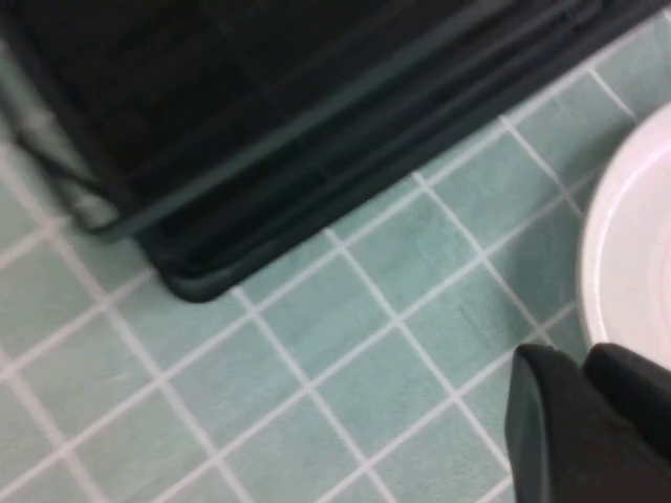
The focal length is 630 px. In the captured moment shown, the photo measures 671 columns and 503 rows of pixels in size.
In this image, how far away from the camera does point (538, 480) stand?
7.1cm

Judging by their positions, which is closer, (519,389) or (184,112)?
(519,389)

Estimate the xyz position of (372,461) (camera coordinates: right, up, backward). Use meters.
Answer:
(0.019, -0.087, -0.274)

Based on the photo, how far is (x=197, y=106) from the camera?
0.977ft

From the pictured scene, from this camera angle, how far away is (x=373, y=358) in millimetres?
283

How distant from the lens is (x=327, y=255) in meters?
0.293

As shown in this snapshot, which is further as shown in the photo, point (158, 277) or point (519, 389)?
point (158, 277)

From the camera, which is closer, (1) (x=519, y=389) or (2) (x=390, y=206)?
(1) (x=519, y=389)

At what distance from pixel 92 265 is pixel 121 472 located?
0.303 ft

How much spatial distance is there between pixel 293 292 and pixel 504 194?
11.0cm

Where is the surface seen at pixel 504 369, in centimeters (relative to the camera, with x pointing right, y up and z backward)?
(7.8, -4.9, -28.4)

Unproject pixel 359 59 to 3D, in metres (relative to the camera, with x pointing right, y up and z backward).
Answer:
(0.014, 0.095, -0.301)

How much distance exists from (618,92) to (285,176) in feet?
0.542

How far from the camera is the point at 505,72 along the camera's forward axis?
0.303 meters

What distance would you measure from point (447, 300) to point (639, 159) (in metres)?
0.111

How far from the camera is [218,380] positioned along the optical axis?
282mm

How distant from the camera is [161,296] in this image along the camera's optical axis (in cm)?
29.0

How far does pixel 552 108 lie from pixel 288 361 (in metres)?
0.174

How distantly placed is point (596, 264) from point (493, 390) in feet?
0.245

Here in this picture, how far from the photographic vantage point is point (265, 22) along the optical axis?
0.996 feet

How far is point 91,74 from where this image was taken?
30.1 centimetres
